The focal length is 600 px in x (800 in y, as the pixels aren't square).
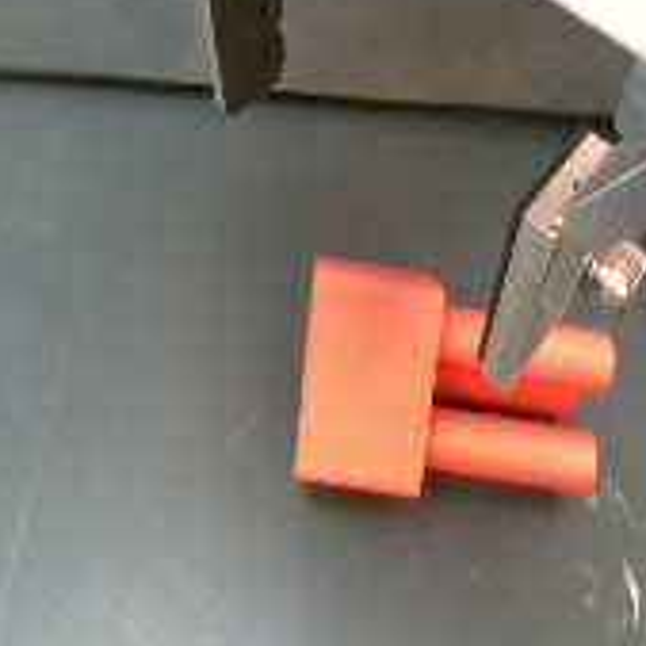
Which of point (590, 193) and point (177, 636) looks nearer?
point (590, 193)

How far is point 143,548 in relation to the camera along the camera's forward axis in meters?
0.201

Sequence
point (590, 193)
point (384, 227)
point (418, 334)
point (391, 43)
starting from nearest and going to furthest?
point (590, 193)
point (418, 334)
point (384, 227)
point (391, 43)

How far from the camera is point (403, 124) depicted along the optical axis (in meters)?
0.297

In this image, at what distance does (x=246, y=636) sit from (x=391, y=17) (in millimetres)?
215

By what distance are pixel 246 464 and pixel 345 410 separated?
0.048 meters

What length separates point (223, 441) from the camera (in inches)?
8.62

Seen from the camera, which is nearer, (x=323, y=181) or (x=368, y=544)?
(x=368, y=544)

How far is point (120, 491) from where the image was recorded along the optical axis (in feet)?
0.687

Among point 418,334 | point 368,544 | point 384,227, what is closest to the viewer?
point 418,334

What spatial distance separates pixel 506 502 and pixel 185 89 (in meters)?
0.212

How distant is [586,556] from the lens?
8.07 inches

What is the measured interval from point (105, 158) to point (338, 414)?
0.529ft

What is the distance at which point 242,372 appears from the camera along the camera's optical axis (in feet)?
0.760

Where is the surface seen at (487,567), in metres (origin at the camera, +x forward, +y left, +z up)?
(0.202, -0.056, -0.063)

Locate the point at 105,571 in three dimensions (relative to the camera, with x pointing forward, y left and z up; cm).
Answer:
(19.7, 7.1, -6.1)

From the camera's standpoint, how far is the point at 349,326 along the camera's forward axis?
18.3 cm

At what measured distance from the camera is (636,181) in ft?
0.304

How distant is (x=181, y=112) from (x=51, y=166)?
6.3cm

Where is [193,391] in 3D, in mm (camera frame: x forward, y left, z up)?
(227, 49, -20)

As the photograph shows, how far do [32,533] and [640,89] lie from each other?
0.659ft

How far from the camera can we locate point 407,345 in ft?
0.604

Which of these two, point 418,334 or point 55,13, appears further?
point 55,13
